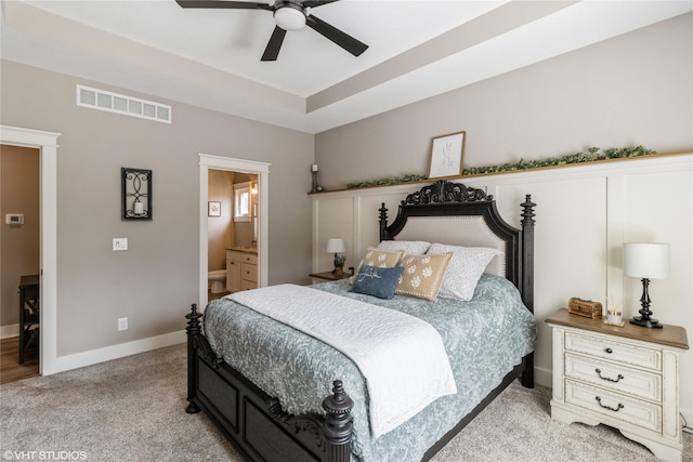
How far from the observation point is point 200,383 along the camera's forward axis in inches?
94.2

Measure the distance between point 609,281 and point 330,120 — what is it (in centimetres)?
356

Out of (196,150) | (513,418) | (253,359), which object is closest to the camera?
(253,359)

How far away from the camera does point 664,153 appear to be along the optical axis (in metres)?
2.32

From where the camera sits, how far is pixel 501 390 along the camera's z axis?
8.13ft

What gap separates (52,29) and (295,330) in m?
3.05

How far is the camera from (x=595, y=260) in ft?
8.60

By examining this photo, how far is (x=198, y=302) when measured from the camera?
4.03m

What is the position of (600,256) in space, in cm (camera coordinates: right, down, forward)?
(200, 20, 259)

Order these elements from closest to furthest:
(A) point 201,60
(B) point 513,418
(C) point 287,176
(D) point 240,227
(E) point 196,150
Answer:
(B) point 513,418
(A) point 201,60
(E) point 196,150
(C) point 287,176
(D) point 240,227

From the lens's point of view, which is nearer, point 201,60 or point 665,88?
point 665,88

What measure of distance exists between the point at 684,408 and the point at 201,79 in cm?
484

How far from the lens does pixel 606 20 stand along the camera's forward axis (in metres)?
2.34

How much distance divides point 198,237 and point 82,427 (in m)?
2.16

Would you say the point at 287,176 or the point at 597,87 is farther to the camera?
the point at 287,176

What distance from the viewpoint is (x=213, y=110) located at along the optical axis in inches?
161

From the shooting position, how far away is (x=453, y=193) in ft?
10.9

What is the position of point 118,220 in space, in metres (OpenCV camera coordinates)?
(-2.38, -0.11, 3.43)

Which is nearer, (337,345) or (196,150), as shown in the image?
(337,345)

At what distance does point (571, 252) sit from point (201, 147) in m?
4.03

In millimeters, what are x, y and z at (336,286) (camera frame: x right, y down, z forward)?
(-96, 516, 3070)

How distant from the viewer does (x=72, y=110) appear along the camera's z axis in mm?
3164

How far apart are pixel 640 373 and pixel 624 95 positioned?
202 cm
